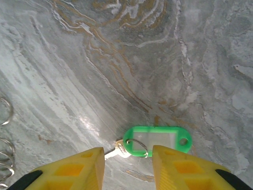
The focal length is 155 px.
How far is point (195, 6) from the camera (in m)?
0.094
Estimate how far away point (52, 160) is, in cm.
12.5
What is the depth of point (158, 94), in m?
0.107
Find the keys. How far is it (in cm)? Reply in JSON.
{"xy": [121, 151], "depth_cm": 11.7}
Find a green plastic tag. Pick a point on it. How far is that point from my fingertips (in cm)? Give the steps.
Where the fingertips would meet: at (128, 153), depth ≈ 9.3 cm
Green plastic tag: at (158, 139), depth ≈ 11.2 cm
Forward = object depth − fingertip depth = 11.2 − 9.3 = 1.9 cm
Right of the fingertips ≈ 2.2 cm
Down from the fingertips ≈ -0.3 cm
Total distance = √(forward² + right² + down²) = √(1.9² + 2.2² + (-0.3)²) = 2.9 cm
